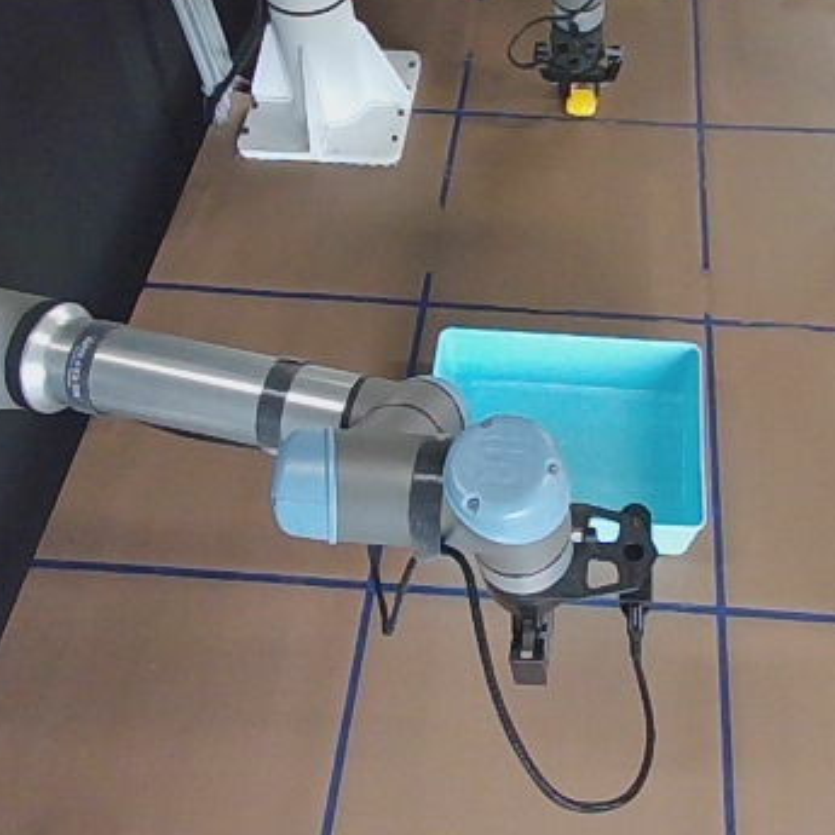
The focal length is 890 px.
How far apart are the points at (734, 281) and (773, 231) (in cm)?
12.5
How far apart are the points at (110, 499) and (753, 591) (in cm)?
77.5
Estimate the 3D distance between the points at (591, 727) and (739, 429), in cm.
40.7
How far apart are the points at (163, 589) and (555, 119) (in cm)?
90.7
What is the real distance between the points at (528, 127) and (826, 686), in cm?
93.4
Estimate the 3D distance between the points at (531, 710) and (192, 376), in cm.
50.8
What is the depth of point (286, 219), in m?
1.35
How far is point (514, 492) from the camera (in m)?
0.54
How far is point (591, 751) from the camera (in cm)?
92.4
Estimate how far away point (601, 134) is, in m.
1.46
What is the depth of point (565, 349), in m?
1.12
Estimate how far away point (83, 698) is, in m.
0.95
